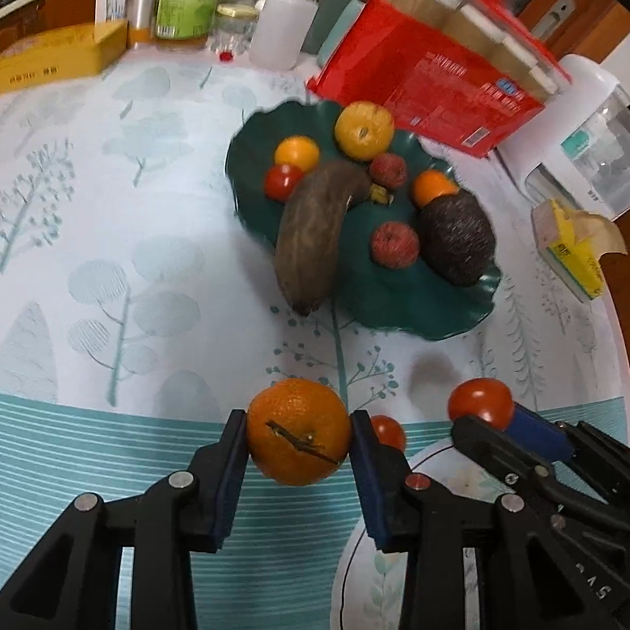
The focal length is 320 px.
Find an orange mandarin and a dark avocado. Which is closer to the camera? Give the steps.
Orange mandarin: at (298, 432), depth: about 10.5 cm
Dark avocado: at (456, 240), depth: about 19.4 cm
Depths: 10.5 < 19.4
Closer to the camera: orange mandarin
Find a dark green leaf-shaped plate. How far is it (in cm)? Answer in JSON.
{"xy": [427, 308], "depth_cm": 21.0}
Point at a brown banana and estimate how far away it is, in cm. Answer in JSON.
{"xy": [317, 240], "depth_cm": 14.6}
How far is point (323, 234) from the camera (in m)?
0.148
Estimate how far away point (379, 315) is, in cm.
18.5
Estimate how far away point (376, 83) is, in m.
0.247
